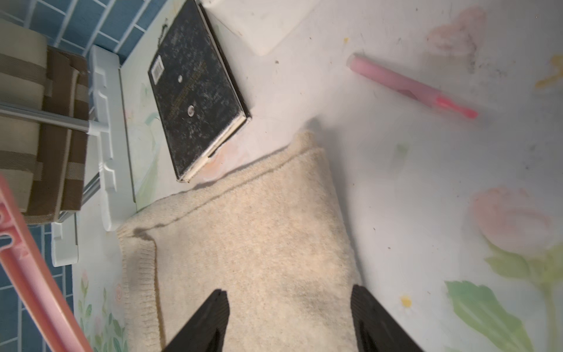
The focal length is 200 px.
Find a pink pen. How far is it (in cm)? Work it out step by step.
Pixel: (408, 82)
Edges: (348, 58), (476, 118)
Apparent size = sqrt((476 - 348)**2 + (118 - 58)**2) = 141 px
Physical size ~ 11.2 cm
Depth = focal length * physical size / apparent size = 200 * 11.2 / 141 = 15.9 cm
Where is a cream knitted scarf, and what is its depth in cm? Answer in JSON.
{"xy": [258, 228], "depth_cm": 21.8}
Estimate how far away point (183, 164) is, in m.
0.29
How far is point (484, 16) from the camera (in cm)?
14.3
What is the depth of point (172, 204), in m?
0.32
